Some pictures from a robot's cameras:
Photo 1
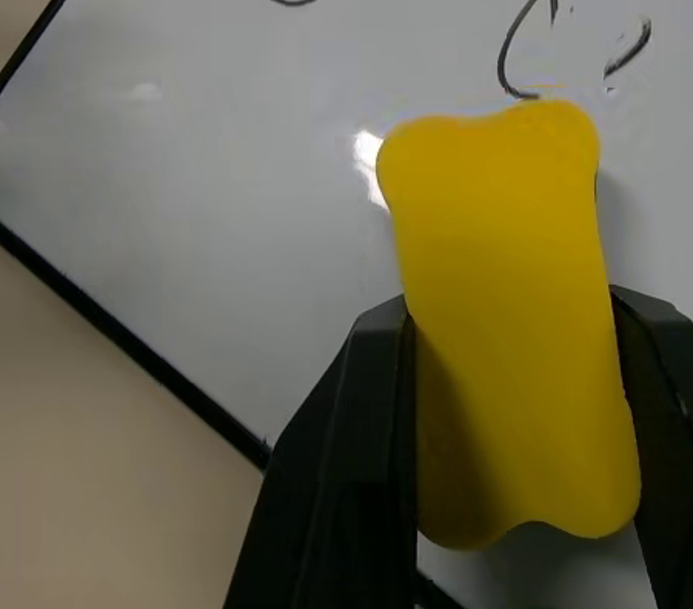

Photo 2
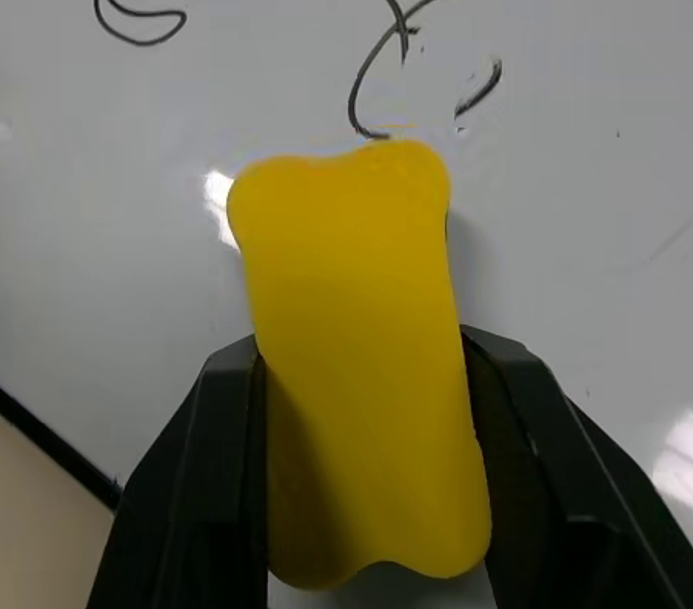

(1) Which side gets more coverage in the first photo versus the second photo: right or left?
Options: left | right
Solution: left
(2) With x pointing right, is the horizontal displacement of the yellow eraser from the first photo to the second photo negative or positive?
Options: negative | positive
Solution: negative
